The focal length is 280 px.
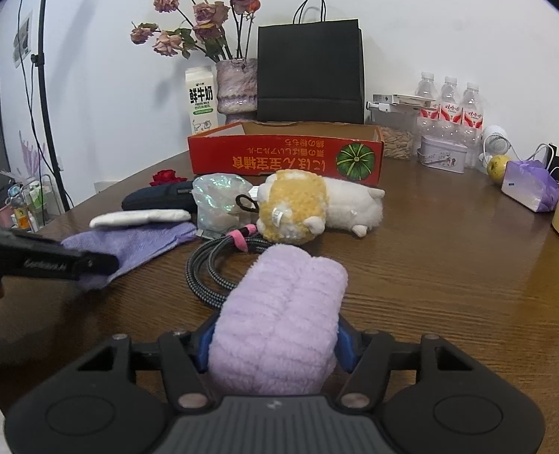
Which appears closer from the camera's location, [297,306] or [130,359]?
[130,359]

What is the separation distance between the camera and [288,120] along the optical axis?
2.075 feet

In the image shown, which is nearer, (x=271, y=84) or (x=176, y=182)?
(x=176, y=182)

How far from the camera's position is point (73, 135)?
107.6 cm

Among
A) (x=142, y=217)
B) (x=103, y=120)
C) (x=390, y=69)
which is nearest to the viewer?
(x=142, y=217)

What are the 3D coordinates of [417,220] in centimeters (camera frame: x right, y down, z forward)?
(16.6, -1.1, 30.5)

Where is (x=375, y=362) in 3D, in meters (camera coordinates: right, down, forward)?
(0.028, 0.039, 0.071)

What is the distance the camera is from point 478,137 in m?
0.528

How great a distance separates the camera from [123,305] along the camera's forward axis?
0.613 ft

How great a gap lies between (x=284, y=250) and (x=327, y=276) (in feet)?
0.088

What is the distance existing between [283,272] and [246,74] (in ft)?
2.084

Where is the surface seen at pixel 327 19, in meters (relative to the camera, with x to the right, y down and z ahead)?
(0.127, -0.557, 0.574)

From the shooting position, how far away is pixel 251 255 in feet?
0.803

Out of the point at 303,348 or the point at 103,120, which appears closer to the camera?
the point at 303,348

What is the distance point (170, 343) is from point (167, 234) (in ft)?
0.670

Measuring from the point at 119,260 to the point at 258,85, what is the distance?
56.1 centimetres

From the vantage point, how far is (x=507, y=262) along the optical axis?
0.221 m

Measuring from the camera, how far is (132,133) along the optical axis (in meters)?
0.953

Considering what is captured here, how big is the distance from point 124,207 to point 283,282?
0.958 ft

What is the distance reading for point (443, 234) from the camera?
0.275 meters

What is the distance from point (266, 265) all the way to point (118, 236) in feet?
0.655

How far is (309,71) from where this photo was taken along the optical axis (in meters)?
0.565

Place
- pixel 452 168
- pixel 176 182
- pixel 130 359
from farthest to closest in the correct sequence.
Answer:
pixel 452 168 > pixel 176 182 > pixel 130 359
